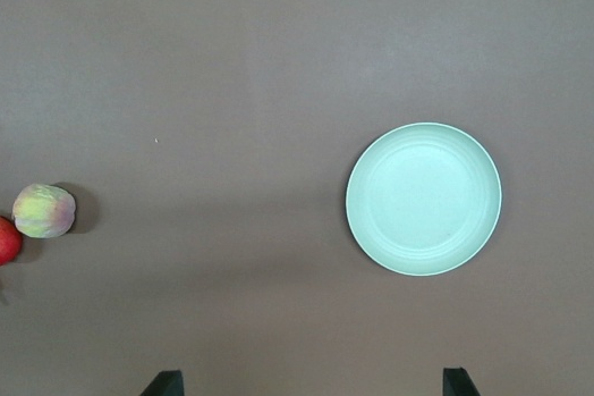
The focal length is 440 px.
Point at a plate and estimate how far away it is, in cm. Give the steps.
Pixel: (424, 186)
Edge pixels: (346, 199), (500, 199)
Size in pixels = 500 - 346 = 154 px
True size ~ 22.4 cm
Depth = focal length * true size / size in pixels = 440 * 22.4 / 154 = 64.0 cm
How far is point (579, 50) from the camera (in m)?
0.61
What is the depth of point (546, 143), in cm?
63.5
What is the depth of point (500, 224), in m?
0.66
